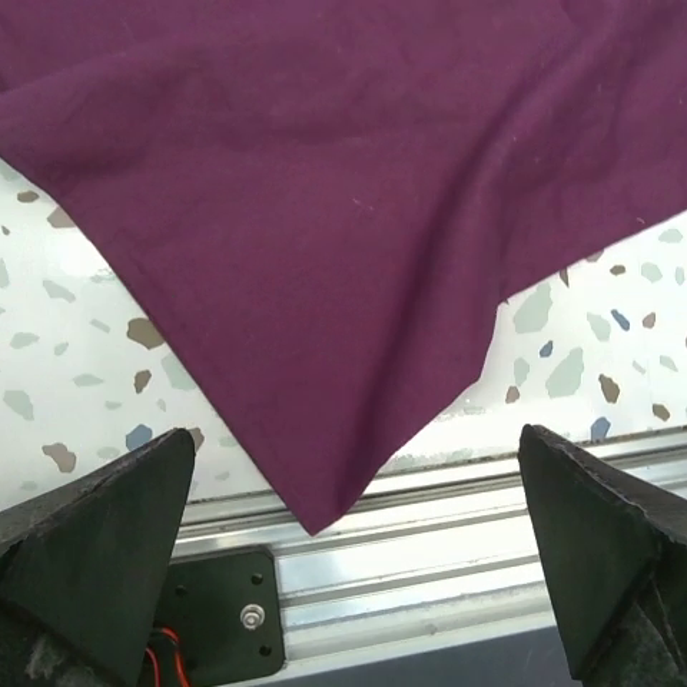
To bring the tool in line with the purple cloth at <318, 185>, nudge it left.
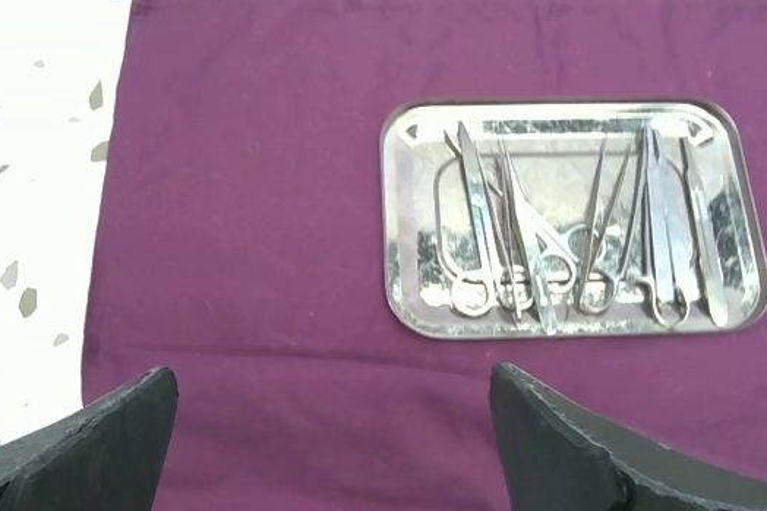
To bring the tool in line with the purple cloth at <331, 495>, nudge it left.
